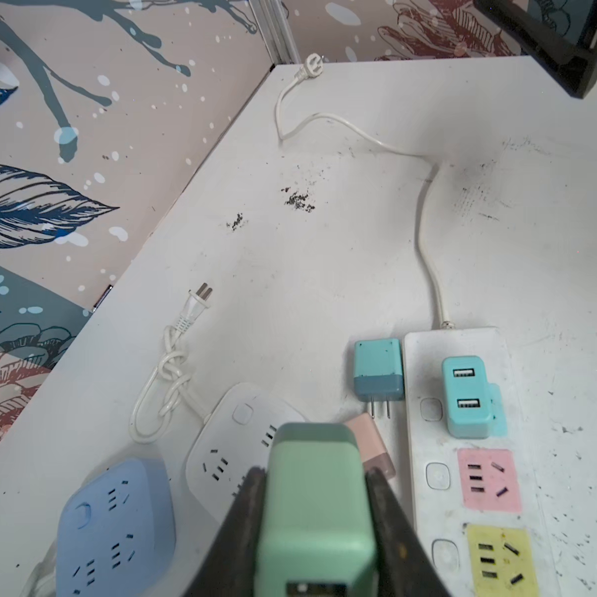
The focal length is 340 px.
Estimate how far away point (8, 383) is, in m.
0.436
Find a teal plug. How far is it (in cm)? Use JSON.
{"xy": [473, 396], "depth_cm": 20.5}
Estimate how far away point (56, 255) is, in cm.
45.2
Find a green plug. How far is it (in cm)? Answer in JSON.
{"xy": [318, 540], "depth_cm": 6.8}
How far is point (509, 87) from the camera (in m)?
0.421
